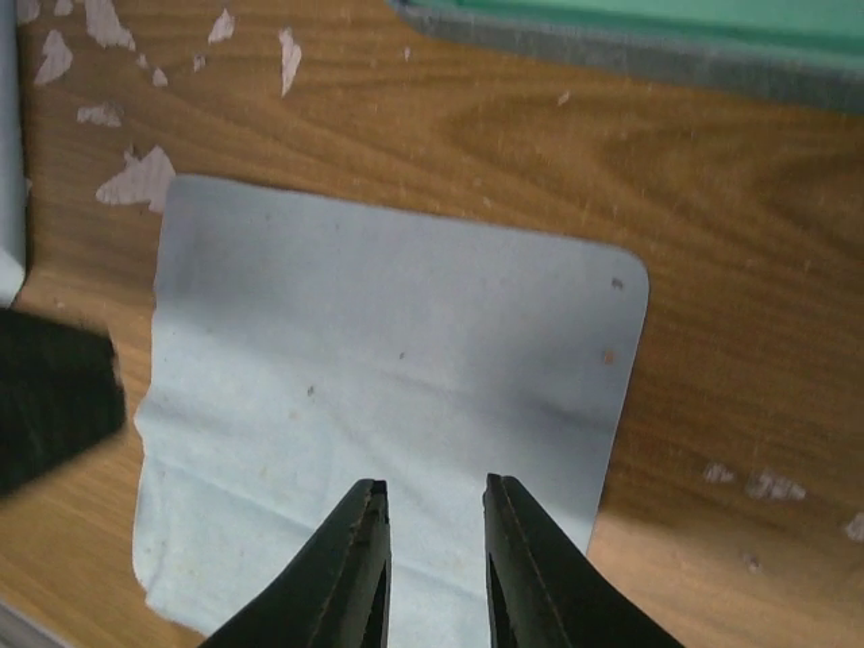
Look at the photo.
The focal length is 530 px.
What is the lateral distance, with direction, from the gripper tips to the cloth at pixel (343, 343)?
24 mm left
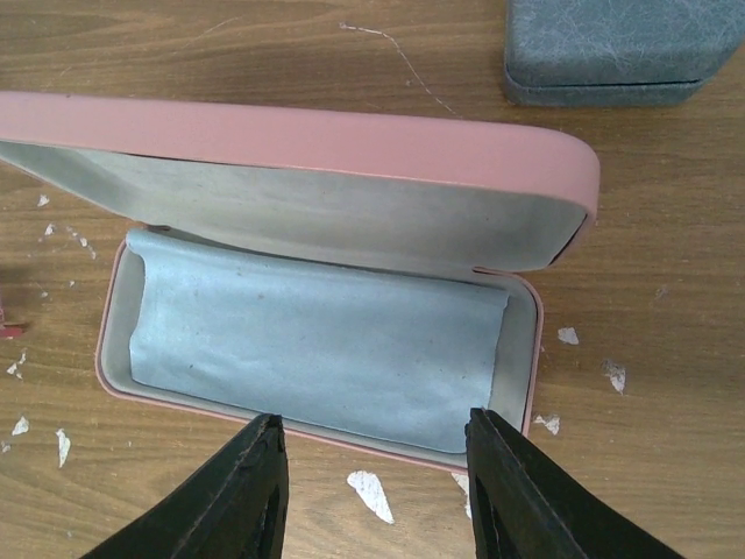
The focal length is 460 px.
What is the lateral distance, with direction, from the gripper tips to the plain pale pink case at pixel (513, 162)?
27 mm right
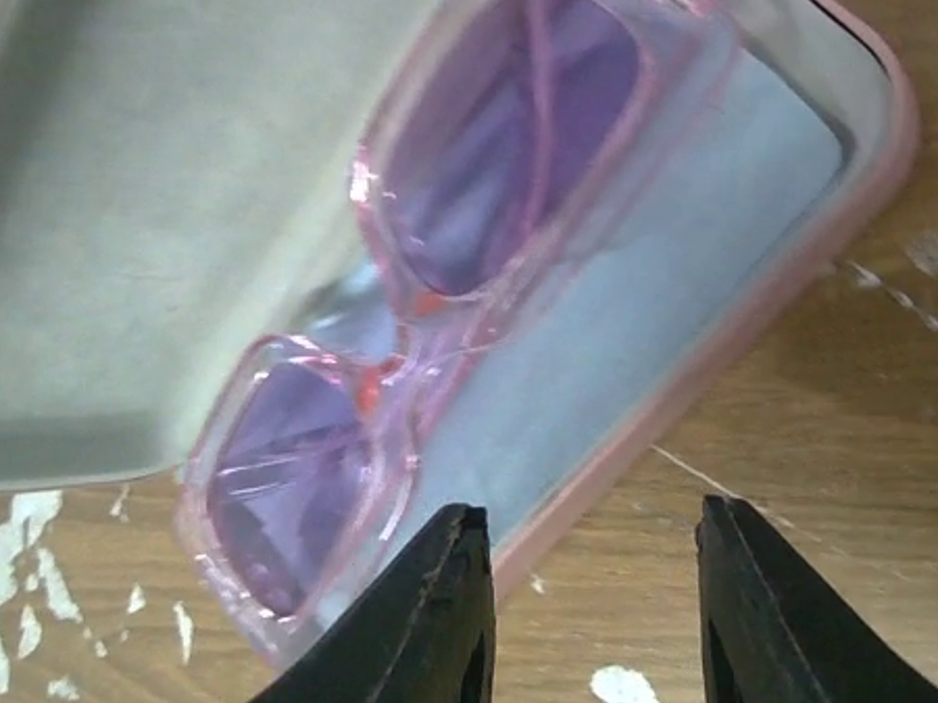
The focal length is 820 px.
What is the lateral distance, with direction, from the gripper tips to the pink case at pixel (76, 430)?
107 mm left
